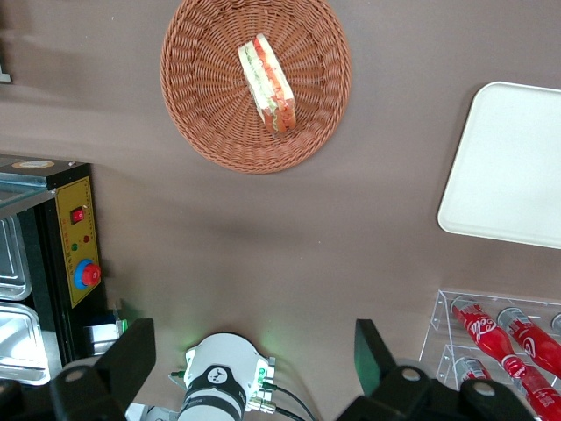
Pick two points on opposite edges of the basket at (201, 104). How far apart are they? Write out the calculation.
Physical size ≈ 29.3 cm
Edges: (161, 87), (350, 87)
Apparent size = 350 - 161 = 189 px
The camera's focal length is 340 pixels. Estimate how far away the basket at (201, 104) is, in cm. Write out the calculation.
Distance = focal length × physical size / apparent size = 340 × 29.3 / 189 = 52.7 cm
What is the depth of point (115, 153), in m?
0.631
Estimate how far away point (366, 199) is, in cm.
63.0
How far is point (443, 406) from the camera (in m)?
0.098
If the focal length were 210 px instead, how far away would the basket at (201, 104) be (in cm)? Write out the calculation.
Distance = focal length × physical size / apparent size = 210 × 29.3 / 189 = 32.6 cm
